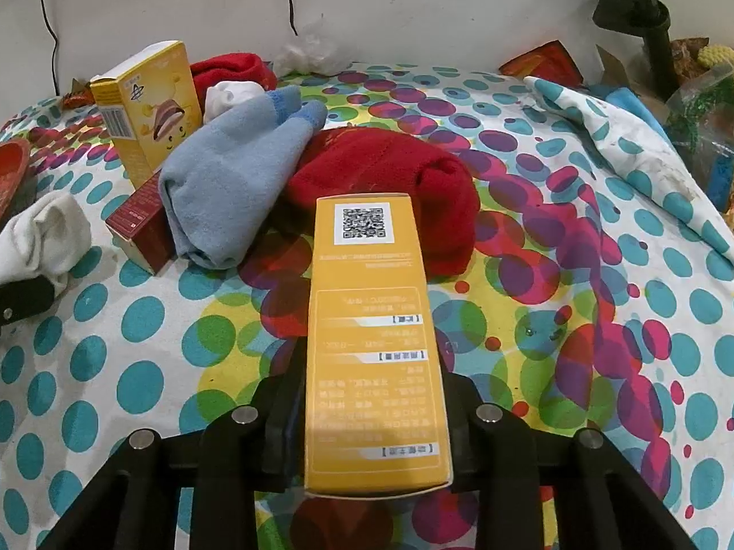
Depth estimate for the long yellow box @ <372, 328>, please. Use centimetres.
Estimated at 8.1 centimetres.
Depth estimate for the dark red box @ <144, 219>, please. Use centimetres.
Estimated at 13.7 centimetres.
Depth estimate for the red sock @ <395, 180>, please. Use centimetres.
Estimated at 12.6 centimetres.
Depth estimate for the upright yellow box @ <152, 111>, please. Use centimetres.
Estimated at 14.9 centimetres.
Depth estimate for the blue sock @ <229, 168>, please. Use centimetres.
Estimated at 13.5 centimetres.
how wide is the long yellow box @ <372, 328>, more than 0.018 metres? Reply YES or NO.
YES
